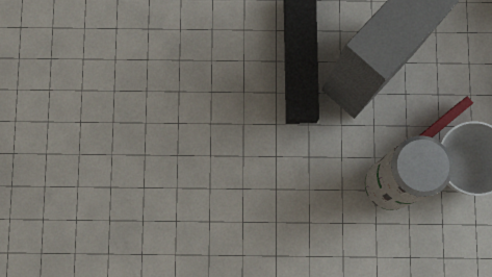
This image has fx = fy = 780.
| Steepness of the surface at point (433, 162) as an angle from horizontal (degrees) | 0 |
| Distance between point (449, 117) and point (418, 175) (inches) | 5 |
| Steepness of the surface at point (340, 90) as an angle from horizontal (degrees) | 90 |
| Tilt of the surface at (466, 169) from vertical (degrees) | 90 |
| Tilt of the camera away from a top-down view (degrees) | 11 |
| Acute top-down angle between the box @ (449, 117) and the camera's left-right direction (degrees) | 40 |
